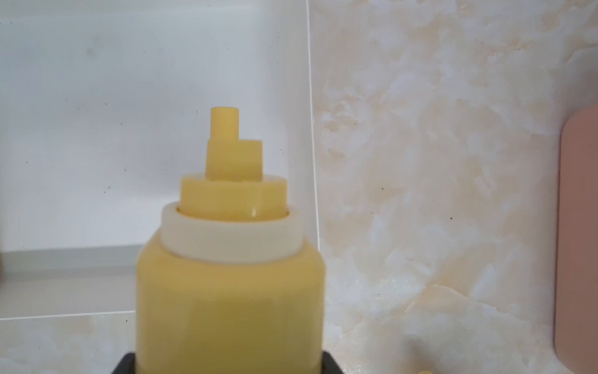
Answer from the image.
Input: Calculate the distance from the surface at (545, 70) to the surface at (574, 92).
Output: 0.025 meters
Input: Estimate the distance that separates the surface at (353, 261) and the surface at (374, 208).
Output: 0.037 meters
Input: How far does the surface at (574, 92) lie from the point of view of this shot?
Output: 0.273 meters
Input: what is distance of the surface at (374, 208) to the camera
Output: 0.247 meters
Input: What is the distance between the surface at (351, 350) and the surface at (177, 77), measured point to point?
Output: 0.211 meters
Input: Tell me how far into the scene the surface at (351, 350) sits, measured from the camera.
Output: 0.246 meters
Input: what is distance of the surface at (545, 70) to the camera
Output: 0.269 meters
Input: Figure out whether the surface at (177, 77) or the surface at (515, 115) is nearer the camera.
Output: the surface at (177, 77)
